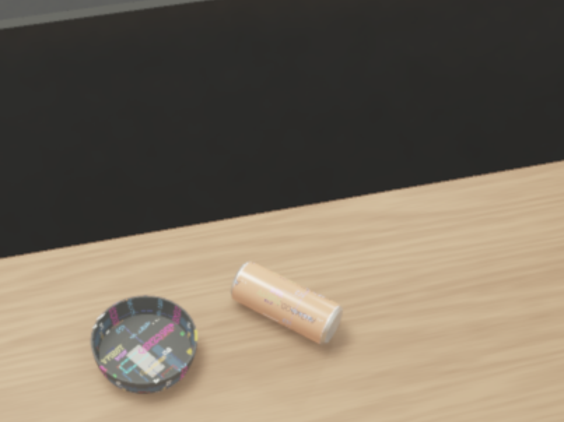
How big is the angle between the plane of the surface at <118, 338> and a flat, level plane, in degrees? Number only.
0

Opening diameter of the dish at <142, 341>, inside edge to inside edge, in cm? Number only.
12.2

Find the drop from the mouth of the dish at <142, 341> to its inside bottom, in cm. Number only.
3.0

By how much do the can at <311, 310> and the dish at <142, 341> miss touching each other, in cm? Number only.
6.2

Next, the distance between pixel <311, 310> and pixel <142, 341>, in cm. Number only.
21.0

